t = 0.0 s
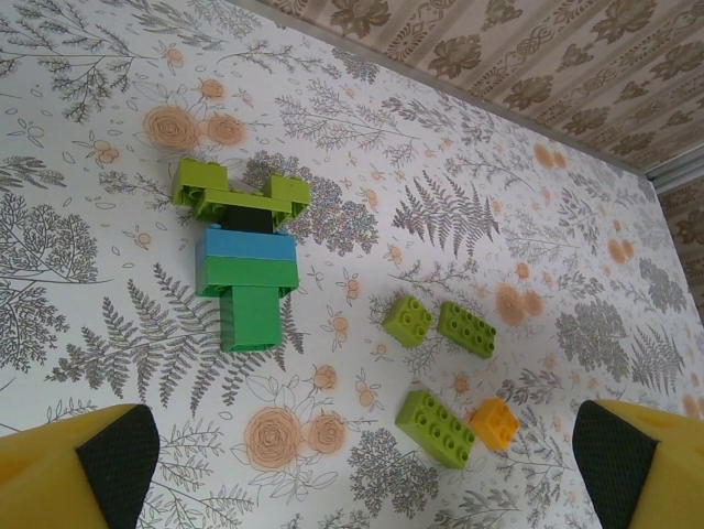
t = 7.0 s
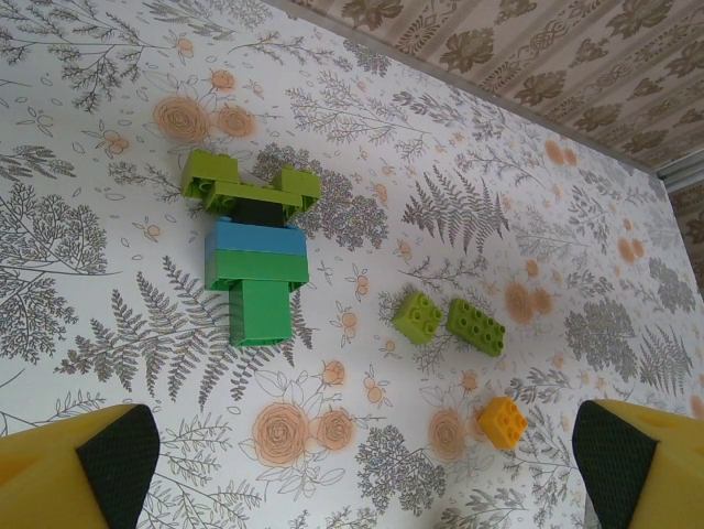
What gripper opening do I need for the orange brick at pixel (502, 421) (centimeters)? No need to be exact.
4 centimetres

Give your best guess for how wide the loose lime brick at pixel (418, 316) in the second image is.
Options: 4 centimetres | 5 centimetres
4 centimetres

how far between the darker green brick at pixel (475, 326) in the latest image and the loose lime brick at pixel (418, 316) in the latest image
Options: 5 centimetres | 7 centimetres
7 centimetres

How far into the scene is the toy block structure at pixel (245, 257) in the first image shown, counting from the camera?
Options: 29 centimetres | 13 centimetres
29 centimetres

